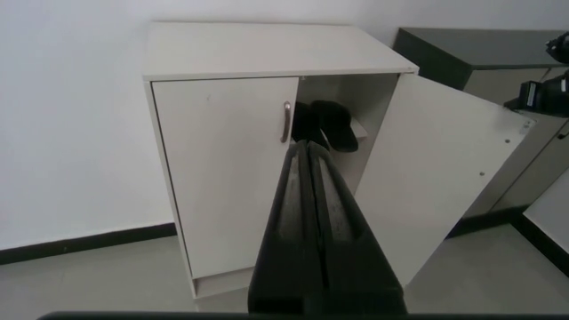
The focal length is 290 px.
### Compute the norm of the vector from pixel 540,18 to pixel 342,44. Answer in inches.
28.1 in.

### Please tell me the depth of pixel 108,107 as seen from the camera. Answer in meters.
0.650 m.

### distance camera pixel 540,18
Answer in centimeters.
83.4 cm.

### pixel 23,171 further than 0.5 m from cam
Yes.

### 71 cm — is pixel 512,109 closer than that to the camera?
Yes.

